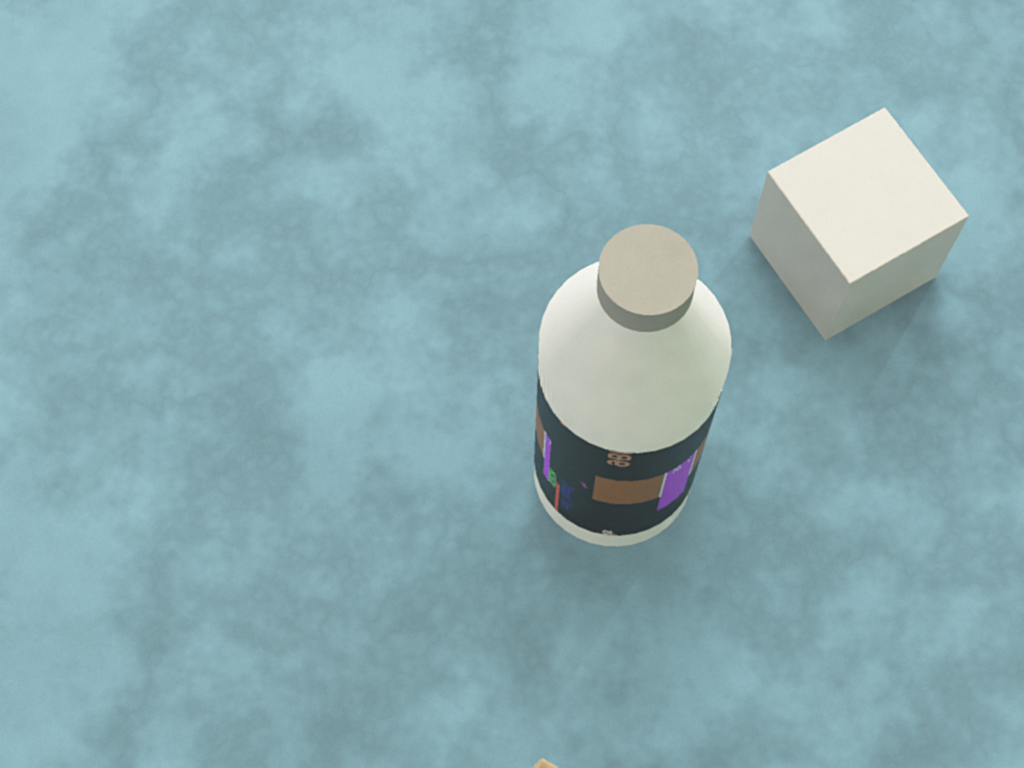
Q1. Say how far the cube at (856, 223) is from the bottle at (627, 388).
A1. 6.7 inches.

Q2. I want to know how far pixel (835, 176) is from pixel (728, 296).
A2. 2.8 inches.

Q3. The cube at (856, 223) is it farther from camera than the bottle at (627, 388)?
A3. Yes.

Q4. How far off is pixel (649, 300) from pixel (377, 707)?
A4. 8.9 inches.

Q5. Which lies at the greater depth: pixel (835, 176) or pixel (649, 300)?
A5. Pixel (835, 176).

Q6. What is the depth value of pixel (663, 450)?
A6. 22.9 inches.

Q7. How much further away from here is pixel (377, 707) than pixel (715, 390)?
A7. 3.8 inches.

